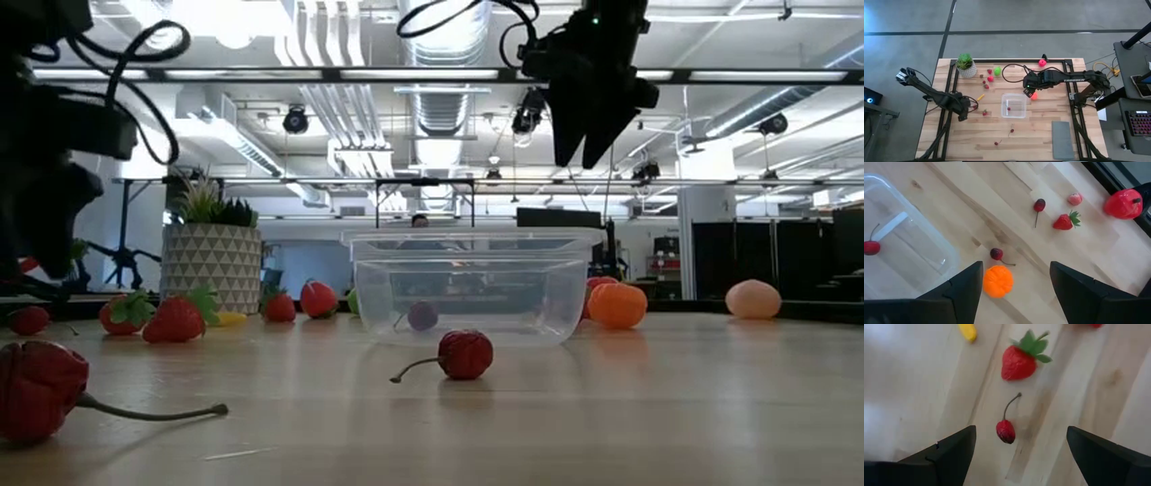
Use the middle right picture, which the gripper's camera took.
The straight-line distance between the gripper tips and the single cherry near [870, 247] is 24.2 centimetres.
